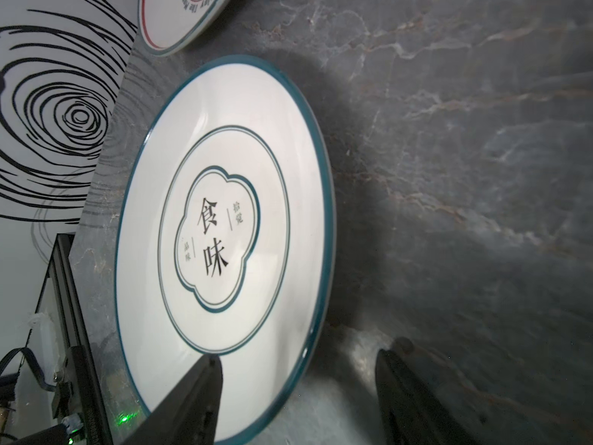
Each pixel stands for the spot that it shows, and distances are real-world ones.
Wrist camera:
As the crow flies, pixel (x=208, y=120) to pixel (x=524, y=380) is 19 centimetres.
Taking depth into account, pixel (x=5, y=248) and pixel (x=167, y=135) are 41 centimetres apart.
Measured from the camera, pixel (x=5, y=248) is 39 centimetres away.
The picture puts pixel (x=570, y=187) at a depth of 7 centimetres.
